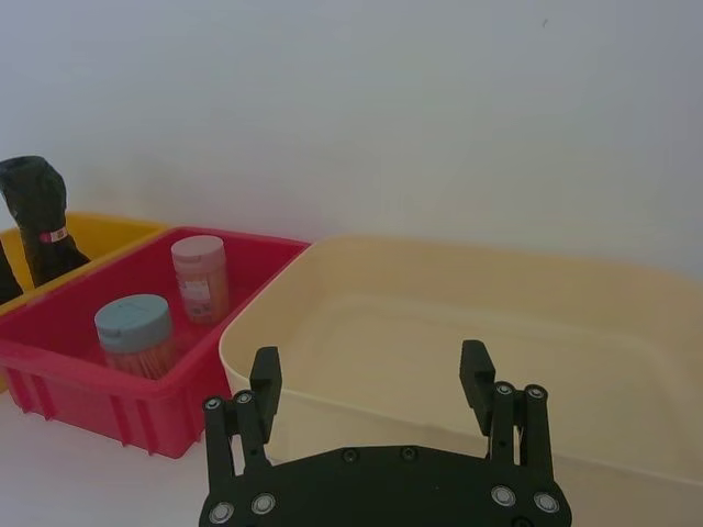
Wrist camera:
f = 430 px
In the real world, the longest dimension of the pink-lidded jar at (199, 255) is about 0.088 m.
Comparing the yellow bin at (103, 236) and the red rectangular plastic bin at (59, 376), the smaller distance from the camera belongs to the red rectangular plastic bin.
The pink-lidded jar at (199, 255) is roughly 0.045 m across.
The 3D distance between the garbage bag at (33, 187) and the pink-lidded jar at (199, 255) comes to 0.165 m.
